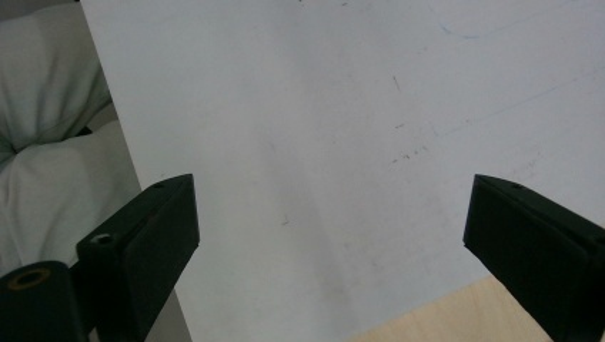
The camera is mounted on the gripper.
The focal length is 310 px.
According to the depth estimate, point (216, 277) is 0.246 metres from the camera.
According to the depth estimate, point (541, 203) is 0.076 metres from the camera.
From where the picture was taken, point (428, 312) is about 0.255 metres away.
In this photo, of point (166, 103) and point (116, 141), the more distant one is point (116, 141).
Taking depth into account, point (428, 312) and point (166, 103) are 0.283 metres apart.
